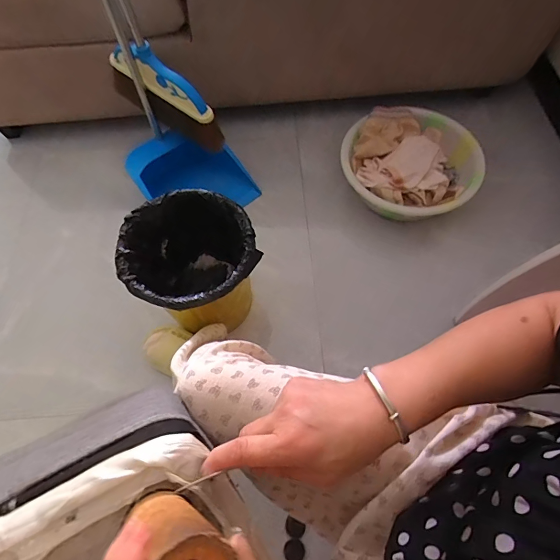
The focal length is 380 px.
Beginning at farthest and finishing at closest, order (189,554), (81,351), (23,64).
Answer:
(23,64) > (81,351) > (189,554)

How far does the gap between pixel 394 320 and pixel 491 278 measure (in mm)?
266

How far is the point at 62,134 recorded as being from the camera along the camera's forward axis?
120.4 centimetres

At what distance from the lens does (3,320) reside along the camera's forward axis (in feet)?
3.056

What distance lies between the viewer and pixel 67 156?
1.176 meters

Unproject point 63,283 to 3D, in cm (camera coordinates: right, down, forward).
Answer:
(-55.5, 0.9, 96.9)

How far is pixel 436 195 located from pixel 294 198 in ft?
1.286

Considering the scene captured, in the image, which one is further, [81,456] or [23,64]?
[23,64]

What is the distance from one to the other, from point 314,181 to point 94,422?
0.946m

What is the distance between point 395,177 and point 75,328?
887 mm

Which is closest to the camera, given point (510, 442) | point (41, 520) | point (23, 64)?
point (41, 520)

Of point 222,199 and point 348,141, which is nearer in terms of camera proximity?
point 222,199

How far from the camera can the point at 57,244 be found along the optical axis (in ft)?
3.427

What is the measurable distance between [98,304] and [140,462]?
75.6 cm

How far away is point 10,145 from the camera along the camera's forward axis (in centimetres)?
125.5

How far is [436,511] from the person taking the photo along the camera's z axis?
359 millimetres

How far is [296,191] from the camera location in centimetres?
112.6

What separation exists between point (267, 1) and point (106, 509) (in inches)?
50.44

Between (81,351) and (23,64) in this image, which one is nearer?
(81,351)

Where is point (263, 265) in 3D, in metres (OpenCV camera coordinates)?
(-0.044, -0.039, 1.002)

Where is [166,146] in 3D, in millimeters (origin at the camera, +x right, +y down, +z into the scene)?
(-311, -363, 1030)

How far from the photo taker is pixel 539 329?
12.51 inches

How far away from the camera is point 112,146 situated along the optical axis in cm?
111.5
